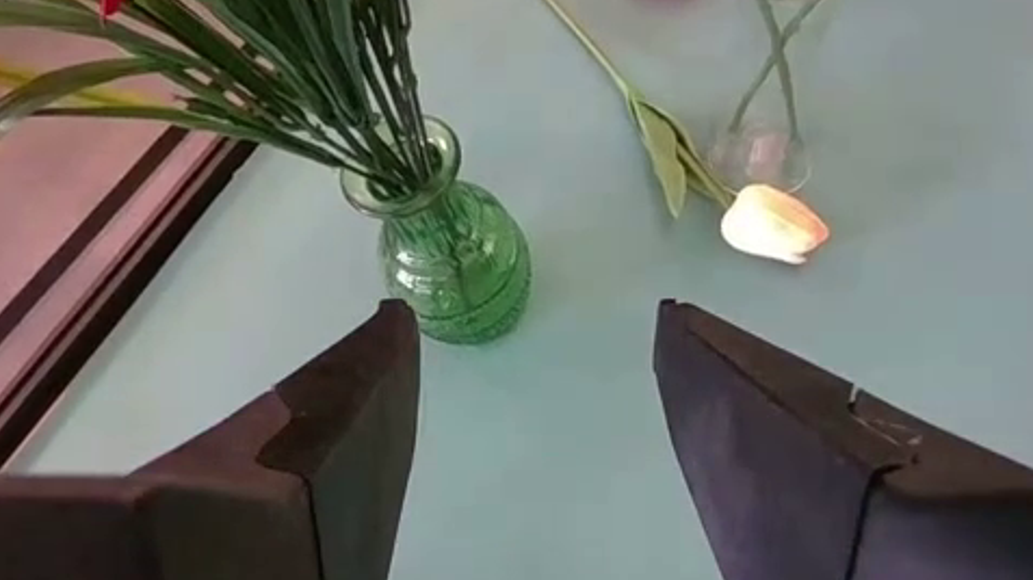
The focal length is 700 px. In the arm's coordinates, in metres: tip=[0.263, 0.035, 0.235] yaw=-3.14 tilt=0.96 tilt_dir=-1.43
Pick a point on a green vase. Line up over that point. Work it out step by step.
Green vase: pixel (455, 252)
Spot straight below the gripper: (609, 556)
Error right in the picture ~ -0.053 m
Error up in the picture ~ 0.113 m
Picture right, in the arm's axes = (cos(yaw), sin(yaw)) = (cos(-3.14), sin(-3.14)) = (-1.000, -0.002)
Picture up, in the arm's axes = (-sin(yaw), cos(yaw)) = (0.002, -1.000)
Move = error right * picture right + error up * picture up = -0.053 * (-1.000, -0.002) + 0.113 * (0.002, -1.000) = (0.053, -0.113) m
Goal = tip + move = (0.263, 0.035) + (0.053, -0.113) = (0.316, -0.078) m
Length of the move = sqrt(0.053**2 + (-0.113)**2) = 0.125 m
Lined up before moving (within 0.02 m)? 0.125 >= 0.02, so no
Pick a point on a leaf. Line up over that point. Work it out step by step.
Leaf: pixel (652, 122)
Spot straight below the gripper: (609, 556)
Error right in the picture ~ 0.049 m
Error up in the picture ~ 0.225 m
Picture right, in the arm's axes = (cos(yaw), sin(yaw)) = (cos(-3.14), sin(-3.14)) = (-1.000, -0.002)
Picture up, in the arm's axes = (-sin(yaw), cos(yaw)) = (0.002, -1.000)
Move = error right * picture right + error up * picture up = 0.049 * (-1.000, -0.002) + 0.225 * (0.002, -1.000) = (-0.049, -0.225) m
Goal = tip + move = (0.263, 0.035) + (-0.049, -0.225) = (0.214, -0.190) m
Length of the move = sqrt((-0.049)**2 + (-0.225)**2) = 0.230 m
Lined up before moving (within 0.02 m)? 0.230 >= 0.02, so no
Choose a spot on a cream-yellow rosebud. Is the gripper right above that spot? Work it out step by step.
Cream-yellow rosebud: pixel (772, 226)
Spot straight below the gripper: (609, 556)
Error right in the picture ~ 0.095 m
Error up in the picture ~ 0.141 m
Picture right, in the arm's axes = (cos(yaw), sin(yaw)) = (cos(-3.14), sin(-3.14)) = (-1.000, -0.002)
Picture up, in the arm's axes = (-sin(yaw), cos(yaw)) = (0.002, -1.000)
Move = error right * picture right + error up * picture up = 0.095 * (-1.000, -0.002) + 0.141 * (0.002, -1.000) = (-0.095, -0.141) m
Goal = tip + move = (0.263, 0.035) + (-0.095, -0.141) = (0.168, -0.106) m
Length of the move = sqrt((-0.095)**2 + (-0.141)**2) = 0.170 m
Lined up (within 0.02 m)? 0.170 >= 0.02, so no
